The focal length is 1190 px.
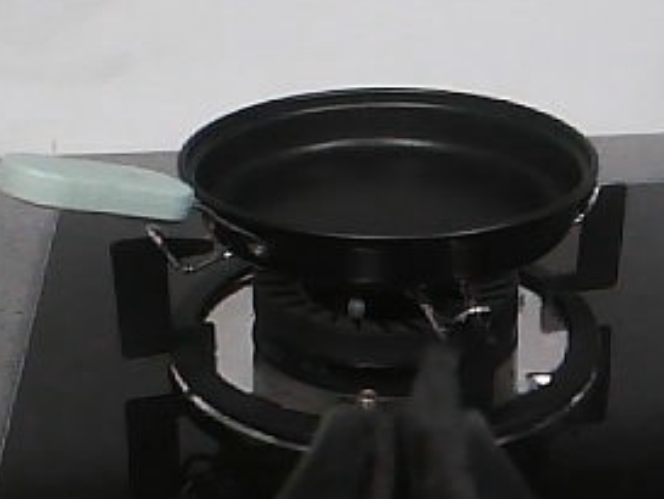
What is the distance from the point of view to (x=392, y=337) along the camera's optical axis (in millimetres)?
440

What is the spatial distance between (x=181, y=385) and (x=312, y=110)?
140 millimetres

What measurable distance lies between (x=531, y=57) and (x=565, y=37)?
0.025 metres

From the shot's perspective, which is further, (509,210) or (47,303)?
(47,303)

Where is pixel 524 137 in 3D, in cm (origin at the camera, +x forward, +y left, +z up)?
(50.9, -8.3, 4.8)

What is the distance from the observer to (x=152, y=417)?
1.509ft

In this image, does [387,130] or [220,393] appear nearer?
[220,393]

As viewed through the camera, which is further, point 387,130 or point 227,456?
point 387,130

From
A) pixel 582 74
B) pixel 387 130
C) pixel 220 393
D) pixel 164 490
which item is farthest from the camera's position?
pixel 582 74

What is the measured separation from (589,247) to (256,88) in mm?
284

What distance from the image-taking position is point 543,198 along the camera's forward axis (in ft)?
1.570

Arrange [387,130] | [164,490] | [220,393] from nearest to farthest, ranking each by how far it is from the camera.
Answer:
[164,490] < [220,393] < [387,130]

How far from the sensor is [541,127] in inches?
19.96

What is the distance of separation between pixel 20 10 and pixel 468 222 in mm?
333

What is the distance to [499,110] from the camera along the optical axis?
1.735 ft

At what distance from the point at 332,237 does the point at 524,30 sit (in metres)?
0.380

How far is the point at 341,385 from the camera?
450 millimetres

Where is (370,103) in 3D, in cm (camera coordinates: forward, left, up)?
(53.7, -1.8, 6.6)

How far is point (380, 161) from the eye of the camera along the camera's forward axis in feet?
1.747

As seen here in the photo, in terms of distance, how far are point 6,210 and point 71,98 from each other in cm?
9.8

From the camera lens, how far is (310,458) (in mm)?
114

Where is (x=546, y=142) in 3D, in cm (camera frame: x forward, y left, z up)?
(49.8, -9.0, 4.5)

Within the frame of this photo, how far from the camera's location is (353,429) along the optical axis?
0.122 metres
